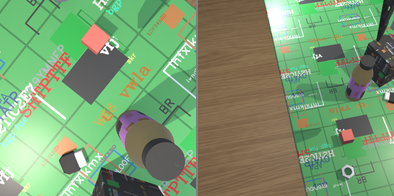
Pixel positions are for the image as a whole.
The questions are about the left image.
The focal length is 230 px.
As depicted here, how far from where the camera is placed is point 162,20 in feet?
1.013

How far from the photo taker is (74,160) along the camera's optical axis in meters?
0.308

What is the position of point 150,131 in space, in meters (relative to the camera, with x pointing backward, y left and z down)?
(-0.204, -0.046, 0.029)

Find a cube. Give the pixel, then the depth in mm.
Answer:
(95, 39), 283 mm

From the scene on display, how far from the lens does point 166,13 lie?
0.308 m

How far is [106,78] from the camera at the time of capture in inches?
12.28

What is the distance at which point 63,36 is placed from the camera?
306 mm

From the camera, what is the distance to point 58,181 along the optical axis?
31.9 cm

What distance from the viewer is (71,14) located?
1.000ft

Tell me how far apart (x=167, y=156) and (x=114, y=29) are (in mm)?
190

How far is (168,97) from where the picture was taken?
316 mm

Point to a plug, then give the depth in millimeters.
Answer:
[72, 161], 308 millimeters

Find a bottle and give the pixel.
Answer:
(150, 145)

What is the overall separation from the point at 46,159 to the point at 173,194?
181mm

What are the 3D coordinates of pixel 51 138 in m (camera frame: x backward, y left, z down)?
(-0.315, 0.063, 0.054)

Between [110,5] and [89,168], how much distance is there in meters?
0.218
